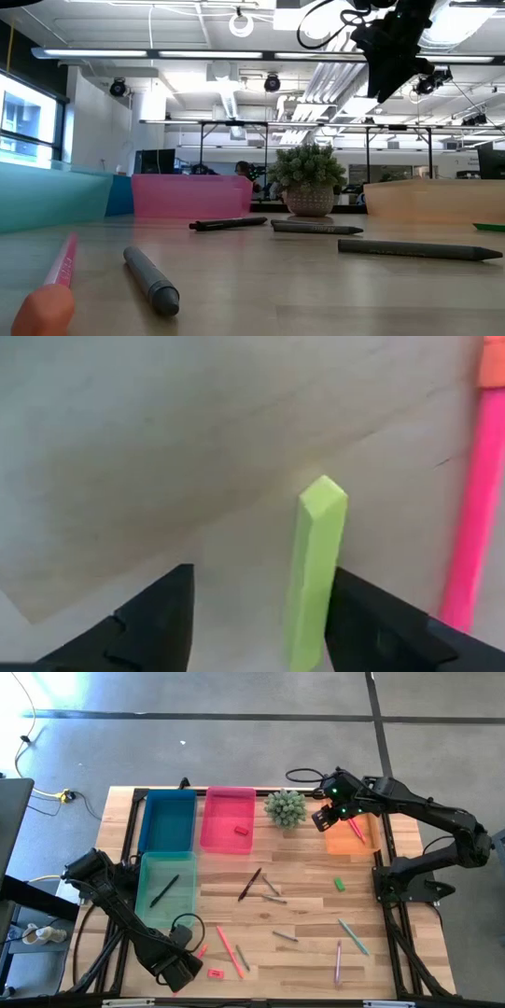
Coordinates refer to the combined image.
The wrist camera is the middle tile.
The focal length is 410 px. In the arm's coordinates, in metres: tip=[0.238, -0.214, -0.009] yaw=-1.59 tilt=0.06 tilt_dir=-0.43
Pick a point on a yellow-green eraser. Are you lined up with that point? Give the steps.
Yellow-green eraser: pixel (316, 573)
Where the gripper would land: (261, 576)
Offset right in the picture: about 0.012 m
Offset up in the picture: about 0.006 m
Picture right, in the arm's axes = (cos(yaw), sin(yaw)) = (cos(-1.59), sin(-1.59)) = (-0.019, -1.000)
Picture up, in the arm's axes = (-sin(yaw), cos(yaw)) = (1.000, -0.019)
Move = offset right * picture right + offset up * picture up = 0.012 * (-0.019, -1.000) + 0.006 * (1.000, -0.019) = (0.006, -0.012) m
Target = tip + move = (0.238, -0.214) + (0.006, -0.012) = (0.244, -0.226) m
Distance to move = sqrt(0.006^2 + (-0.012)^2) = 0.013 m
Lined up (within 0.02 m)? 0.013 < 0.02, so yes
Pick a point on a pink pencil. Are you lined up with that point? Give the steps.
Pink pencil: pixel (484, 473)
Where the gripper would land: (261, 576)
Offset right in the picture: about 0.056 m
Offset up in the picture: about 0.029 m
Picture right, in the arm's axes = (cos(yaw), sin(yaw)) = (cos(-1.59), sin(-1.59)) = (-0.019, -1.000)
Picture up, in the arm's axes = (-sin(yaw), cos(yaw)) = (1.000, -0.019)
Move = offset right * picture right + offset up * picture up = 0.056 * (-0.019, -1.000) + 0.029 * (1.000, -0.019) = (0.028, -0.057) m
Target = tip + move = (0.238, -0.214) + (0.028, -0.057) = (0.266, -0.271) m
Distance to move = sqrt(0.028^2 + (-0.057)^2) = 0.064 m
Lined up (within 0.02 m)? 0.064 >= 0.02, so no
